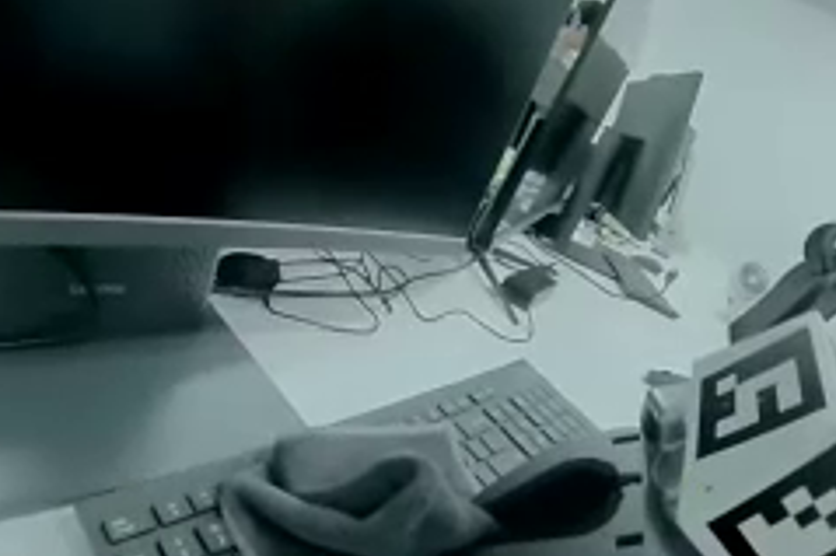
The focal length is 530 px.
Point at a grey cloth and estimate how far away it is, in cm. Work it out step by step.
Position in the image: (344, 498)
Opposite edges: (225, 504), (470, 497)
Span in pixels = √((470 − 225)² + (504 − 497)²) = 245 px
Actual span ≈ 12.1 cm
Depth = focal length × actual span ÷ span in pixels = 530 × 12.1 ÷ 245 = 26.2 cm
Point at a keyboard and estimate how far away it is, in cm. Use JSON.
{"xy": [166, 543], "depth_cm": 22.0}
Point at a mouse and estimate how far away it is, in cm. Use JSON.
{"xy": [568, 487], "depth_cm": 25.2}
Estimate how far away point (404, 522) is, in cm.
23.9
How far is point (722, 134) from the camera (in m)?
2.82
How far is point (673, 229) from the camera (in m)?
2.37
